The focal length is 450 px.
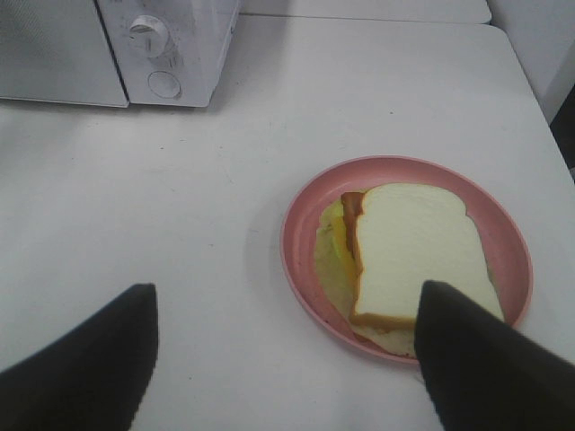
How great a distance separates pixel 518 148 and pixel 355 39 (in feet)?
0.903

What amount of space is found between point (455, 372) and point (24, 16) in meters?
0.512

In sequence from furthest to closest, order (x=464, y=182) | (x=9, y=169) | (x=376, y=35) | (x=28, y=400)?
(x=376, y=35), (x=9, y=169), (x=464, y=182), (x=28, y=400)

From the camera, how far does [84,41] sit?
1.537 feet

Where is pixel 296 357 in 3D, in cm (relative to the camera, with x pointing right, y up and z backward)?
(0.7, -12.5, -35.4)

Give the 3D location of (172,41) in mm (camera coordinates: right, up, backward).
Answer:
(-116, 160, -458)

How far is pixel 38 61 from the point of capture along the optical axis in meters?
0.493

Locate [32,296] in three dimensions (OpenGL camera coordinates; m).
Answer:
(-0.218, -0.084, -0.388)

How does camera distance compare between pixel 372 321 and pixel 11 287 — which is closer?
pixel 372 321

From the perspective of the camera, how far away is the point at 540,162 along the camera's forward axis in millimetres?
495

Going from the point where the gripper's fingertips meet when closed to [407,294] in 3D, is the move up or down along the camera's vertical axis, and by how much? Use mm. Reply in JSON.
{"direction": "down", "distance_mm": 41}

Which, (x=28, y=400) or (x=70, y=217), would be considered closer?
(x=28, y=400)

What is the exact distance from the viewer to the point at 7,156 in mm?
496

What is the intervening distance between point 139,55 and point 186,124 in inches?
3.60

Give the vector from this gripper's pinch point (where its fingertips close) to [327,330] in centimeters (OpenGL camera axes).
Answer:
(3.2, -7.6, -24.6)

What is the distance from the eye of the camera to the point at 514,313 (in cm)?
35.8

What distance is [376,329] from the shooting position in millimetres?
341

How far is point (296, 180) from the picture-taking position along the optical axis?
474 mm

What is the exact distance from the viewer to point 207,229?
43.4 cm

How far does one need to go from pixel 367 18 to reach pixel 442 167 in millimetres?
343

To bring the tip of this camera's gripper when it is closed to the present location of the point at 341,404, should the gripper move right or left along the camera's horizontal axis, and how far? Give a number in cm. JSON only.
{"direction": "right", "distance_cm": 4.0}

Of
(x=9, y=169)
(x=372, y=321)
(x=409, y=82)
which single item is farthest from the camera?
(x=409, y=82)

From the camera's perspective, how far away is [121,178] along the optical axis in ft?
1.562

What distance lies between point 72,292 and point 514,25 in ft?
2.149

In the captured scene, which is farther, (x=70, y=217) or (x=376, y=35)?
(x=376, y=35)

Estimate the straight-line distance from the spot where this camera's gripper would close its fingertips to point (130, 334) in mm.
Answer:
41

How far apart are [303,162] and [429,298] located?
386 millimetres
